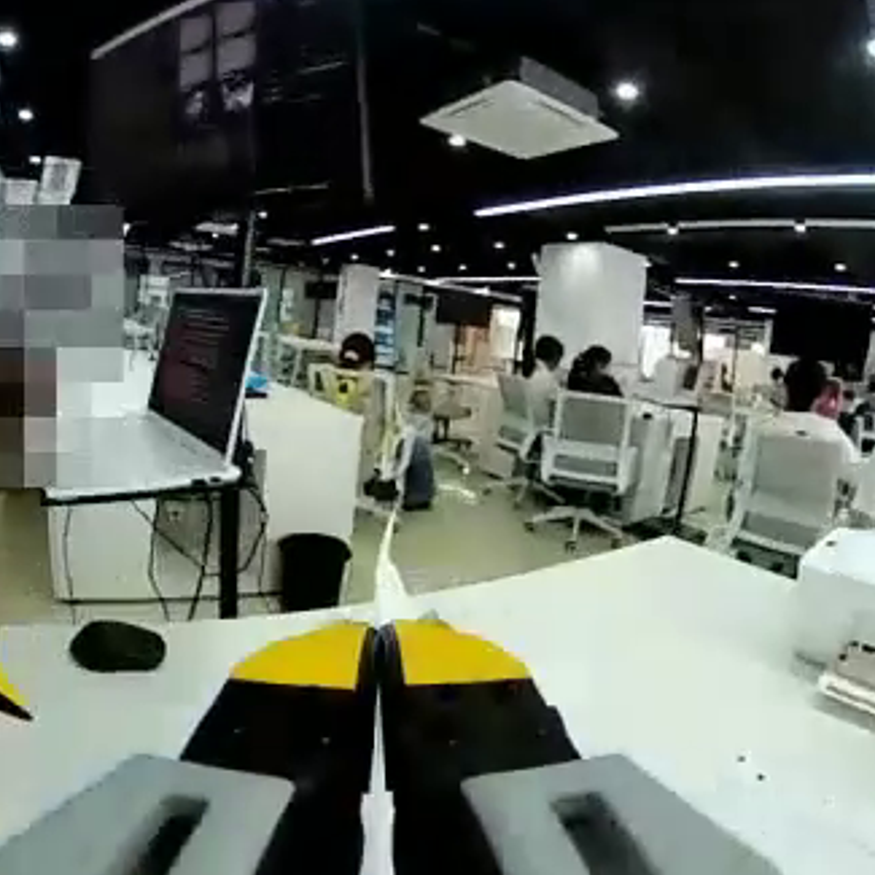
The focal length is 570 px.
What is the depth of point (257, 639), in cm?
57.6
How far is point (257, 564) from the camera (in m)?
2.082
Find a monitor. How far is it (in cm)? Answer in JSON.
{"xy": [216, 321], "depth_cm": 82.0}
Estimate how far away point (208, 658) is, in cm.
52.1
